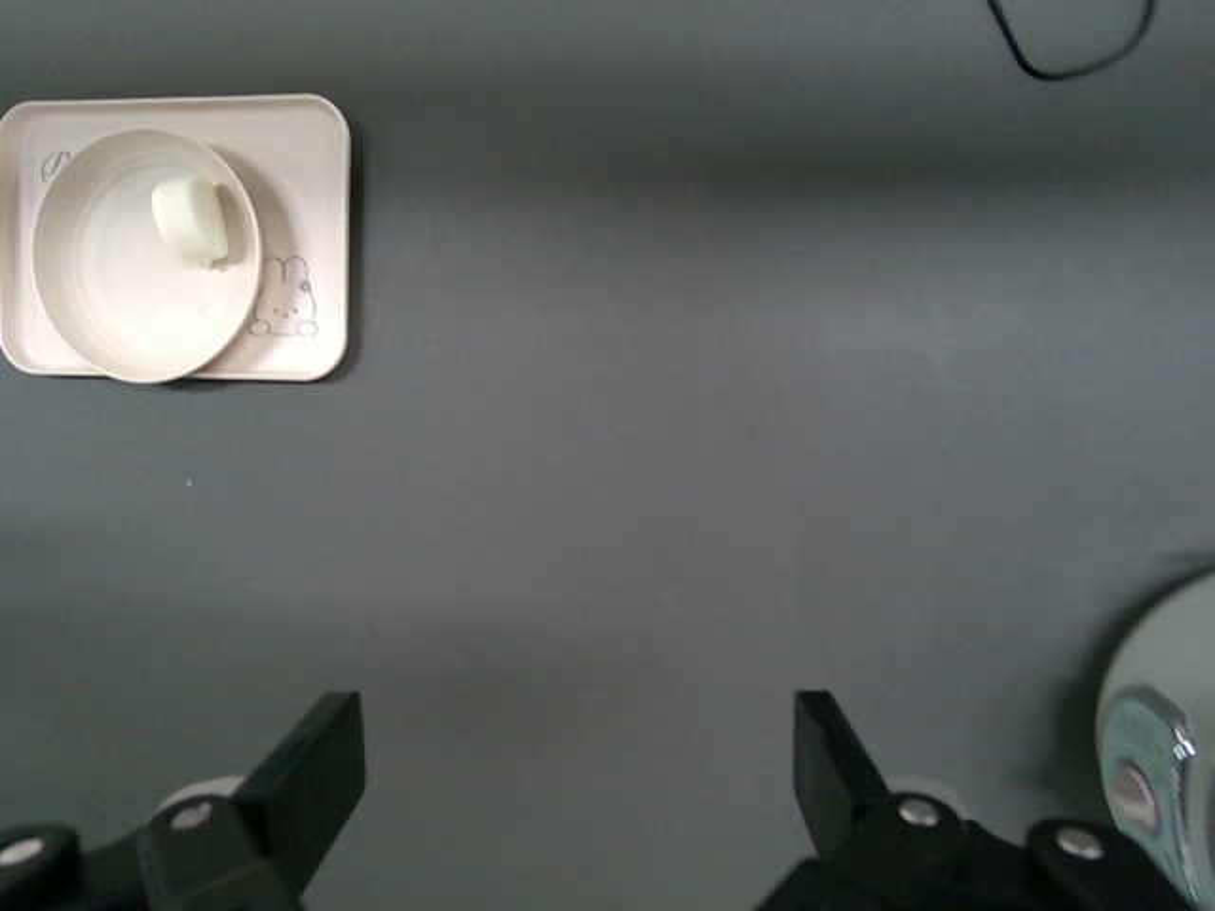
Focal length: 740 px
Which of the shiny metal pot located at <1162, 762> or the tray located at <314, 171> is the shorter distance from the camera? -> shiny metal pot
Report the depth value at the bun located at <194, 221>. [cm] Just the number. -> 55.1
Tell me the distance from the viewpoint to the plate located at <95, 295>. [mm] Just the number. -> 607
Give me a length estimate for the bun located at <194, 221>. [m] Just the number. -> 0.064
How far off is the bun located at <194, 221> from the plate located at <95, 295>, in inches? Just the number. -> 5.3
